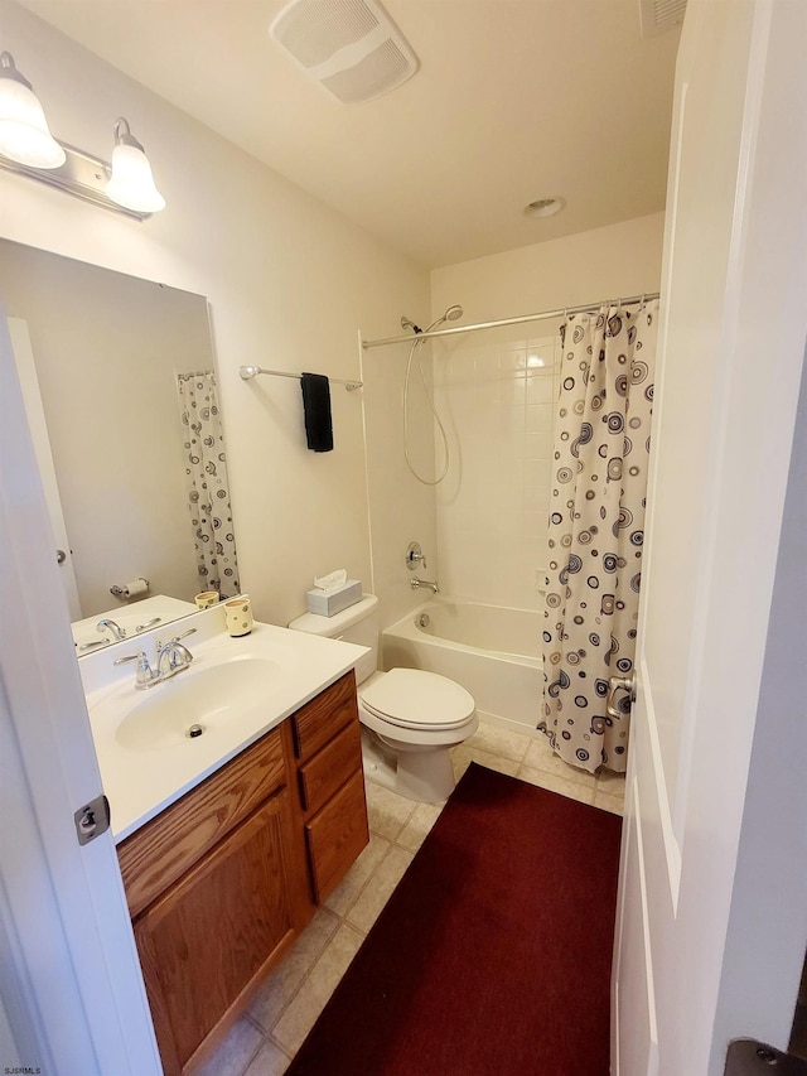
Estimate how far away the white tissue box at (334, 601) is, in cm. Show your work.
Opposite edges: (306, 605), (363, 593)
Physical size ≈ 24.8 cm
Size in the image = √((363 - 306)² + (605 - 593)²) = 58 px
Focal length ≈ 430 px
Distance from the camera = focal length · physical size / size in the image = 430 · 24.8 / 58 = 183.9 cm
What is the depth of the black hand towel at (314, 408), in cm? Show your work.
Opposite edges: (313, 373), (321, 453)
Physical size ≈ 32.7 cm
Size in the image = √((321 - 313)² + (453 - 373)²) = 80 px
Distance from the camera = focal length · physical size / size in the image = 430 · 32.7 / 80 = 175.8 cm
